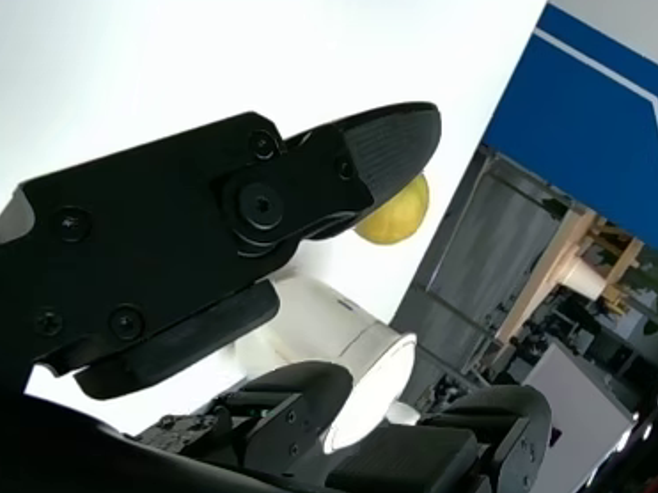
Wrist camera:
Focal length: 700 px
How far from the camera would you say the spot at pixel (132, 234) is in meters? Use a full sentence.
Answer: The depth of the spot at pixel (132, 234) is 0.081 m.
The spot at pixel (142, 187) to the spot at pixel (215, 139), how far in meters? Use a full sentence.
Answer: The actual distance between the spot at pixel (142, 187) and the spot at pixel (215, 139) is close to 0.012 m.
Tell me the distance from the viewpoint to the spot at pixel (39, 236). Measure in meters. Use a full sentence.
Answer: The camera is separated from the spot at pixel (39, 236) by 0.075 m.
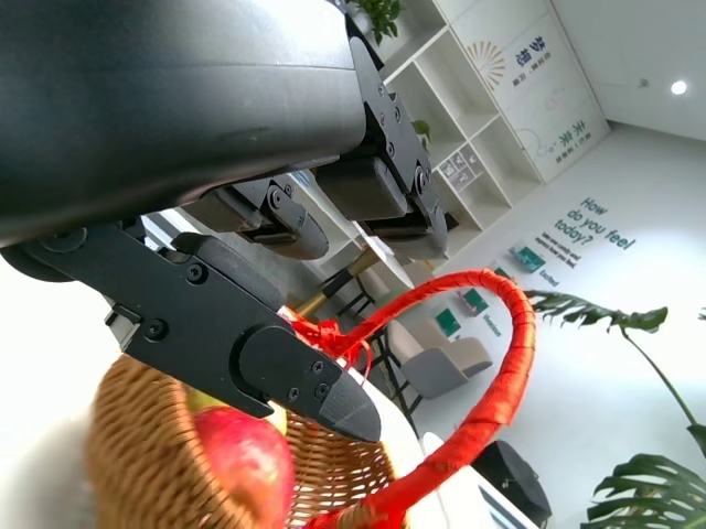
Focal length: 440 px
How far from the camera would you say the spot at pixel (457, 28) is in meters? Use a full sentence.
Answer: The depth of the spot at pixel (457, 28) is 3.136 m.
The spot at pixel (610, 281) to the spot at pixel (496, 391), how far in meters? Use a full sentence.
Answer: The actual distance between the spot at pixel (610, 281) and the spot at pixel (496, 391) is close to 3.079 m.
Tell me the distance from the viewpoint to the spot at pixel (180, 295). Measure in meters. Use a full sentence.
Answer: The camera is separated from the spot at pixel (180, 295) by 0.092 m.
